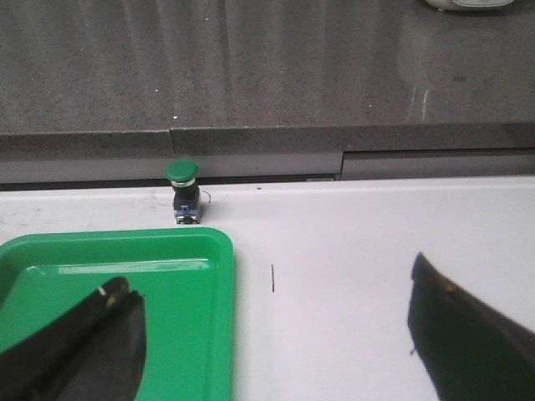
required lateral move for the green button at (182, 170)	Left
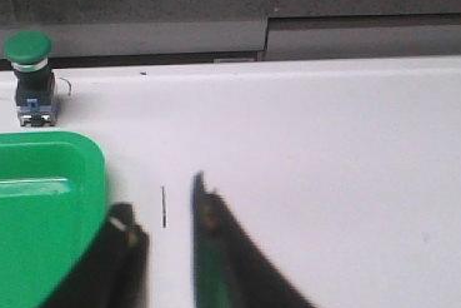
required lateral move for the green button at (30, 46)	Left
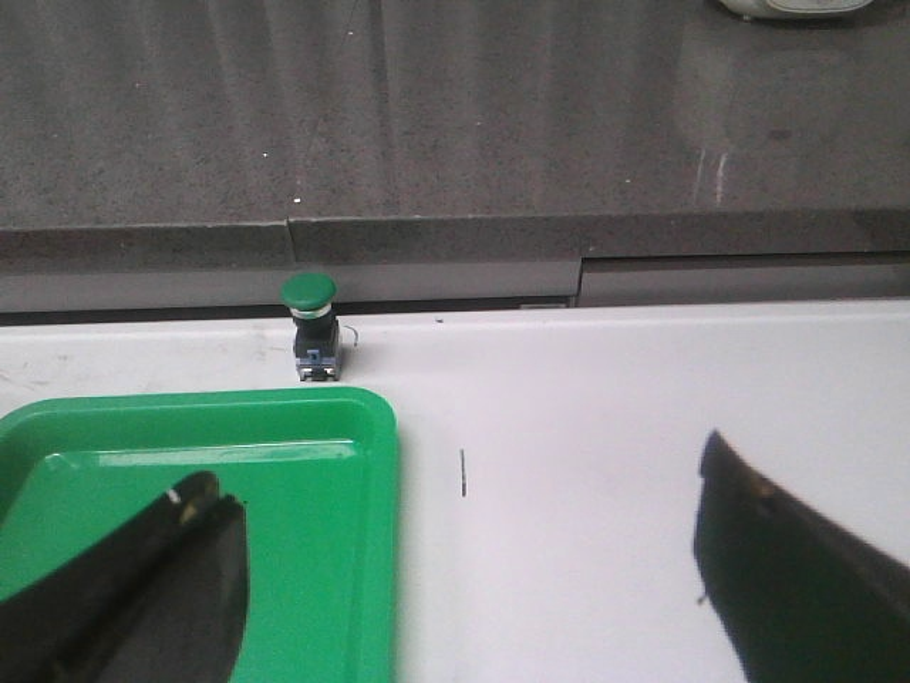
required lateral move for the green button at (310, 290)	Left
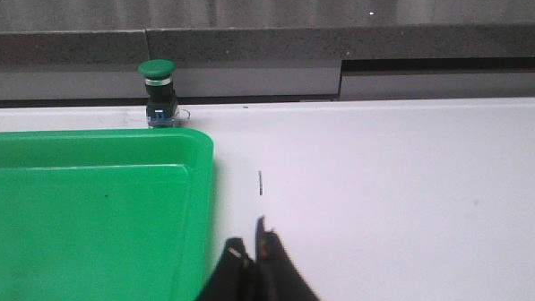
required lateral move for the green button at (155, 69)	Left
